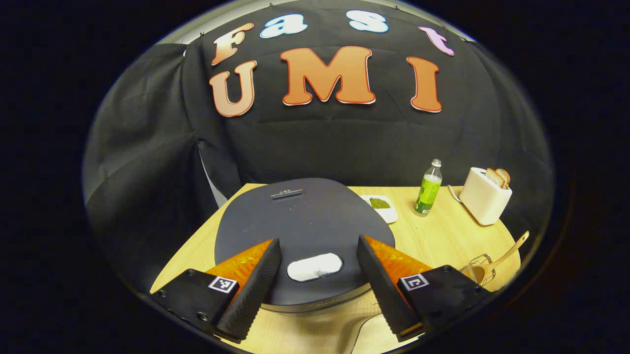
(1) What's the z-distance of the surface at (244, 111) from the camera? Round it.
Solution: 25 in
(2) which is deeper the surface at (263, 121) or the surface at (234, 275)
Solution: the surface at (263, 121)
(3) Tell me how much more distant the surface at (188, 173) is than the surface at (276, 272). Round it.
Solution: 24 in
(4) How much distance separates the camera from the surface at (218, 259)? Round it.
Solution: 5 in
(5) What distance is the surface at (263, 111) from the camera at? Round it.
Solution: 24 in
